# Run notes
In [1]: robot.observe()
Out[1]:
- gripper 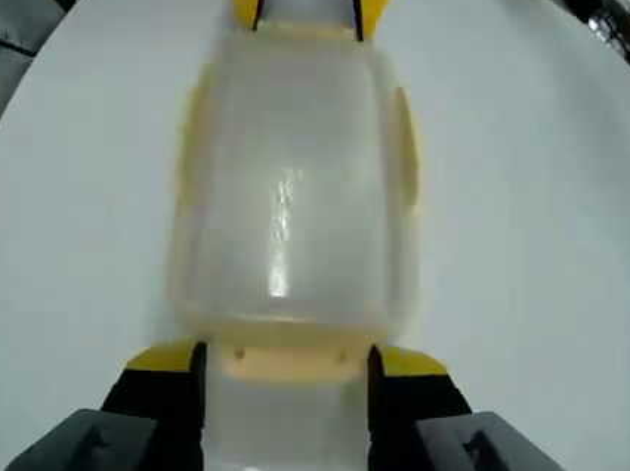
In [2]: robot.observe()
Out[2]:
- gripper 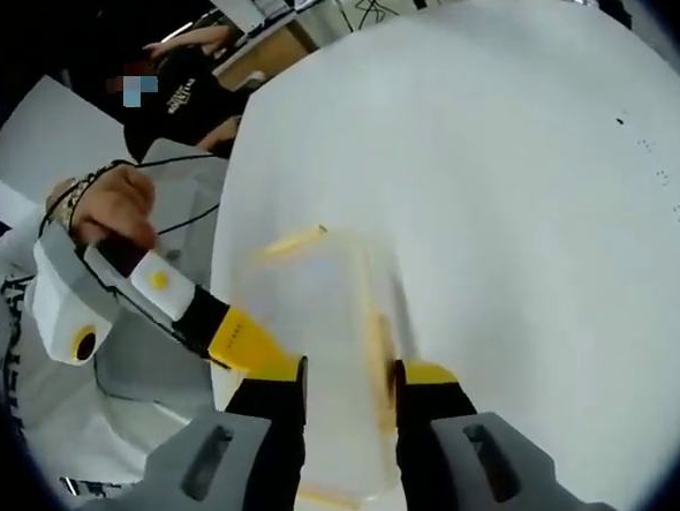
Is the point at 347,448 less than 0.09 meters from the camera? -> no
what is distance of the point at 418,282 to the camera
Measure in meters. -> 0.182
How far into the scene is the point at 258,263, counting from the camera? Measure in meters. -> 0.279
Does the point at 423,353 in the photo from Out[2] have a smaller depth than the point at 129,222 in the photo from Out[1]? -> no
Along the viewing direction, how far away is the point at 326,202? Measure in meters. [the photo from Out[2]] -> 0.254
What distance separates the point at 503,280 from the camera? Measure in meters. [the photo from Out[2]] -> 0.150
